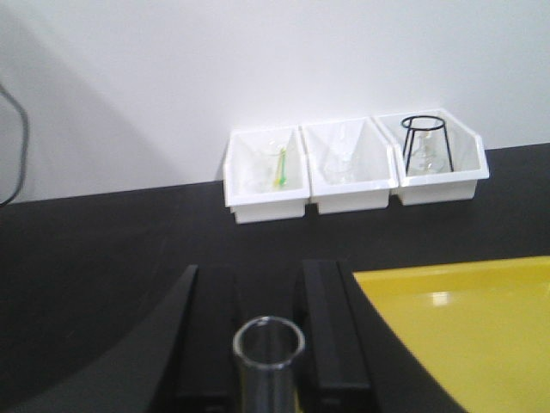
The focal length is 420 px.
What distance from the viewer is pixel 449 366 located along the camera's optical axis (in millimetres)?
488

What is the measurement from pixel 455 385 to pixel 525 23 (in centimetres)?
75.3

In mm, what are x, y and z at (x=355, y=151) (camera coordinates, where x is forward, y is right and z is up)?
(963, 201, 87)

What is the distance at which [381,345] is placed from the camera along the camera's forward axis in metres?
0.08

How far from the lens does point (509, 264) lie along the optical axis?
583mm

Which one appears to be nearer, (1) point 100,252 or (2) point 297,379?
(2) point 297,379

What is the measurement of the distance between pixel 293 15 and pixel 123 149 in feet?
1.56

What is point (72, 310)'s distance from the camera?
65.7 cm

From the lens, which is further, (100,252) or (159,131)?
(159,131)

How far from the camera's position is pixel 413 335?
532 mm

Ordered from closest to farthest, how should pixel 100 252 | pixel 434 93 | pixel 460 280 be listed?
pixel 460 280, pixel 100 252, pixel 434 93

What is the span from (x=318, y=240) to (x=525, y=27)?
0.62 metres

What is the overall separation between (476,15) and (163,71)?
64.8 cm

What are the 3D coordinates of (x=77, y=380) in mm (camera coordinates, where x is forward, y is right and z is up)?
(69, -31, -31)

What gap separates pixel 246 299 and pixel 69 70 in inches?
24.43

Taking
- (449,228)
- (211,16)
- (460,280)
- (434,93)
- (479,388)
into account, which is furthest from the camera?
(434,93)

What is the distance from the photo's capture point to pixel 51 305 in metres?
0.67

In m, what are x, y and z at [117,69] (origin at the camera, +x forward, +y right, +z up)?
(0.892, -0.314, 0.252)

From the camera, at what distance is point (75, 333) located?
2.005 feet

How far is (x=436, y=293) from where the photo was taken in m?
0.59

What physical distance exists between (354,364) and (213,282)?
0.141 feet

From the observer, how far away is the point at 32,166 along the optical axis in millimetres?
986

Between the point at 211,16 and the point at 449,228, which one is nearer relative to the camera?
the point at 449,228
